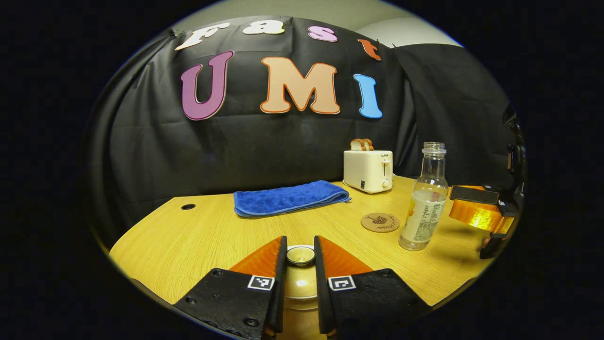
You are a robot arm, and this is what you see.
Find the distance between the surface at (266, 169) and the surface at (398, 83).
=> Straight-line distance, the surface at (266, 169) to the surface at (398, 83): 1054 mm.
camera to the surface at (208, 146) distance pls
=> In camera coordinates, the surface at (208, 146) has a depth of 495 mm.
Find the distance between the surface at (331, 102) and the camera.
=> The surface at (331, 102) lies at roughly 588 mm from the camera.
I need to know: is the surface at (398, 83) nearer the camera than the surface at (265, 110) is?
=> No.
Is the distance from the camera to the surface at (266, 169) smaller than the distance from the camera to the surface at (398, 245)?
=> No.
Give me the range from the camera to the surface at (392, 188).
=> The distance between the camera and the surface at (392, 188) comes out to 526 mm.
